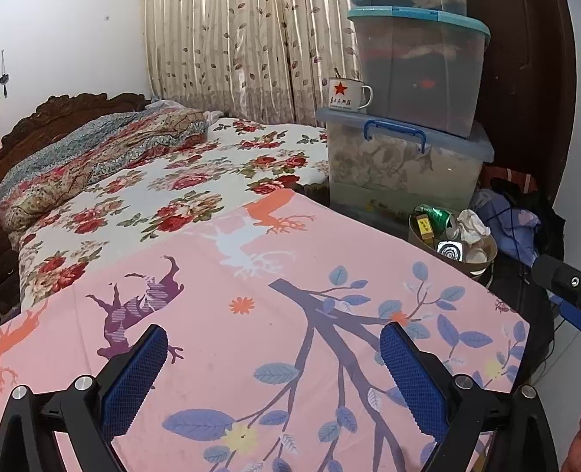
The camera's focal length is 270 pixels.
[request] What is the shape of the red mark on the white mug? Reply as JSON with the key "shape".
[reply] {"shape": "star"}
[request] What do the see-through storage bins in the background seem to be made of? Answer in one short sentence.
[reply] They seem to be made of clear plastic.
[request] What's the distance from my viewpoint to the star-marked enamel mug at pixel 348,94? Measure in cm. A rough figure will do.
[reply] Roughly 60 cm
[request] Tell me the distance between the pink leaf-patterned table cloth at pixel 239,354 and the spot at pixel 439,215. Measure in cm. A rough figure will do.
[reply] Roughly 43 cm
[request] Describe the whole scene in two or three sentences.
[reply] A pink cloth printed with animals, branches and leaves fills the foreground, with two dark gripper fingers reaching in over it. Behind it is a bed or couch with a floral cover, in front of patterned curtains. On the right, clear storage bins are stacked up with a white mug on a lid, next to a small round container full of odds and ends.
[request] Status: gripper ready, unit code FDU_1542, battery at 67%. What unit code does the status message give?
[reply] FDU_1542
